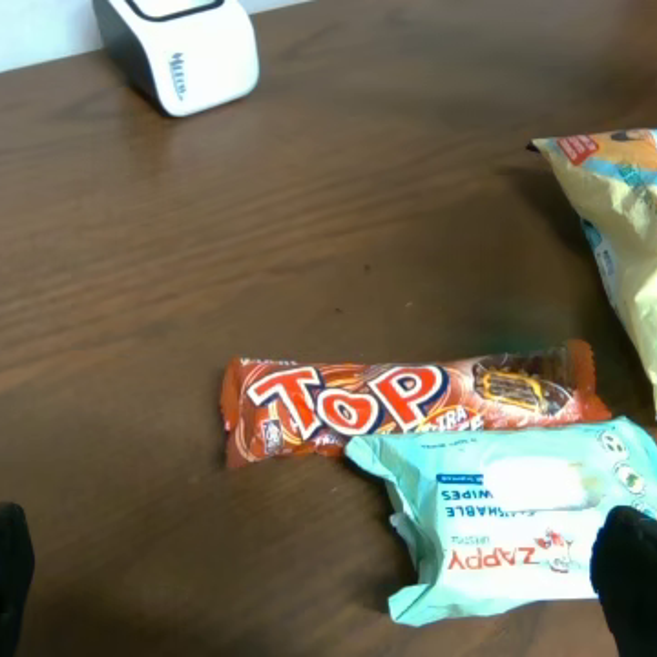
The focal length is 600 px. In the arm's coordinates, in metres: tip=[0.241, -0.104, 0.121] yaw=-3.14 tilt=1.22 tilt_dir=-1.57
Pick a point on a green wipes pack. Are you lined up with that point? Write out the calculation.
Green wipes pack: pixel (506, 495)
Where the gripper would land if lowered vertically: below the picture
Error right in the picture: about 0.073 m
Error up in the picture: about 0.062 m
Picture right, in the arm's axes = (cos(yaw), sin(yaw)) = (cos(-3.14), sin(-3.14)) = (-1.000, -0.002)
Picture up, in the arm's axes = (-sin(yaw), cos(yaw)) = (0.002, -1.000)
Move = error right * picture right + error up * picture up = 0.073 * (-1.000, -0.002) + 0.062 * (0.002, -1.000) = (-0.073, -0.062) m
New position = tip + move = (0.241, -0.104) + (-0.073, -0.062) = (0.168, -0.166) m
Distance to move = sqrt((-0.073)^2 + (-0.062)^2) = 0.096 m
Lined up (within 0.02 m)? 0.096 >= 0.02, so no
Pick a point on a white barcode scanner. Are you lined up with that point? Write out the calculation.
White barcode scanner: pixel (181, 42)
Where the gripper would land if lowered vertically: below the picture
Error right in the picture: about -0.089 m
Error up in the picture: about 0.388 m
Picture right, in the arm's axes = (cos(yaw), sin(yaw)) = (cos(-3.14), sin(-3.14)) = (-1.000, -0.002)
Picture up, in the arm's axes = (-sin(yaw), cos(yaw)) = (0.002, -1.000)
Move = error right * picture right + error up * picture up = -0.089 * (-1.000, -0.002) + 0.388 * (0.002, -1.000) = (0.090, -0.388) m
New position = tip + move = (0.241, -0.104) + (0.090, -0.388) = (0.331, -0.492) m
Distance to move = sqrt(0.090^2 + (-0.388)^2) = 0.398 m
Lined up (within 0.02 m)? 0.398 >= 0.02, so no
